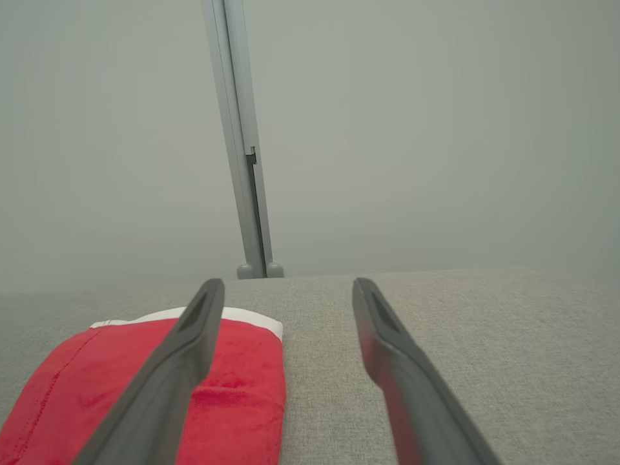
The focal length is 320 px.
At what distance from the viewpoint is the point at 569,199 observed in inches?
26.23

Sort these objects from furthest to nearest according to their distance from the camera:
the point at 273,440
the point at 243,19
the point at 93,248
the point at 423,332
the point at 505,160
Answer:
1. the point at 93,248
2. the point at 505,160
3. the point at 243,19
4. the point at 423,332
5. the point at 273,440

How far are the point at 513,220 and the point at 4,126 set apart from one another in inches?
42.41

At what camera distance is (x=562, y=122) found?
2.022 ft

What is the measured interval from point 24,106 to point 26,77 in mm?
59

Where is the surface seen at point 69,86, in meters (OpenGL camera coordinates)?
(-0.470, 0.288, -0.597)

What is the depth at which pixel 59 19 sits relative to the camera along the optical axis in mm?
558

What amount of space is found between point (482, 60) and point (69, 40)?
74.2 cm

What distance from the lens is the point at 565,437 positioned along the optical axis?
0.602 ft

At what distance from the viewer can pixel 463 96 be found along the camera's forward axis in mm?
605

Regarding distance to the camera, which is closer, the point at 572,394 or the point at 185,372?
the point at 185,372

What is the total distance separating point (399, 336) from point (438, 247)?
67.9cm

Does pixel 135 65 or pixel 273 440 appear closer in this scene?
pixel 273 440

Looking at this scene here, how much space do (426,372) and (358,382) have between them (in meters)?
0.176

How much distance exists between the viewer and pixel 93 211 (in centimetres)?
68.6

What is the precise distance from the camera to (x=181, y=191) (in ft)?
2.208

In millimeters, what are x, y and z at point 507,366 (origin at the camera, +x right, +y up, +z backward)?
(146, -99, -238)

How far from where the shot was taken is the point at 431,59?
1.921ft

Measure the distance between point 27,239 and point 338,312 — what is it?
81.7cm

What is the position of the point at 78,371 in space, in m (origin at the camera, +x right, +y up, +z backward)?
(-0.154, -0.092, -0.190)

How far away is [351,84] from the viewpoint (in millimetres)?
601

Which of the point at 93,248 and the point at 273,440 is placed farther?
the point at 93,248

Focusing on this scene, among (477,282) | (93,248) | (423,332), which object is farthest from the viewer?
(93,248)
